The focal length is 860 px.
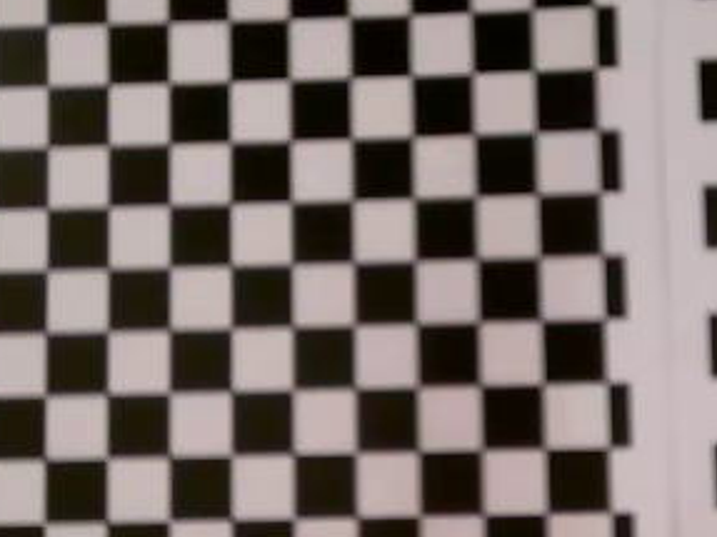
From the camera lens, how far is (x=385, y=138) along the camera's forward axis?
8.3 cm

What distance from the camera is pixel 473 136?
82 millimetres

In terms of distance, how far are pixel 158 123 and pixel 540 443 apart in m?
0.048

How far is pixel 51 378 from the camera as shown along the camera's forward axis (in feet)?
0.287

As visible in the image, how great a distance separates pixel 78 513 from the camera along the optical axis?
0.087 m

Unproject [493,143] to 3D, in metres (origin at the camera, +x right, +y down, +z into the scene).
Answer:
(0.013, -0.012, 0.082)

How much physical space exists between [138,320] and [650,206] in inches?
1.97

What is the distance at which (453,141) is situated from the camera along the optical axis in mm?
82

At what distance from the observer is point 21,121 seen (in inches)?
3.48

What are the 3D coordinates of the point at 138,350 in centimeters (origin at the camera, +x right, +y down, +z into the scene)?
(-2.1, 0.8, 8.6)

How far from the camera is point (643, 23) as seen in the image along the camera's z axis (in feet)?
0.261

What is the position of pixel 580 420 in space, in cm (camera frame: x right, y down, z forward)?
(2.1, 1.5, 8.0)

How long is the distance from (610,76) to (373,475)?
4.4 centimetres

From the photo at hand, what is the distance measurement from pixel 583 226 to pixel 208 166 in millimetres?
36

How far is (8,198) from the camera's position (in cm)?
8.9

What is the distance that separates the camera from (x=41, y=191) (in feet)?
0.289
